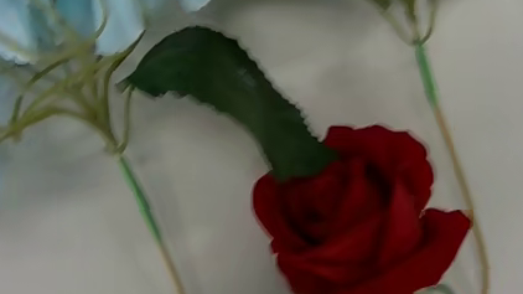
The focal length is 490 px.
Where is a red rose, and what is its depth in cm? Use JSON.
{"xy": [361, 223], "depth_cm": 19.2}
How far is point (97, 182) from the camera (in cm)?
23.2
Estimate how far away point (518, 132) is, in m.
0.29
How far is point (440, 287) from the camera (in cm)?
28.2
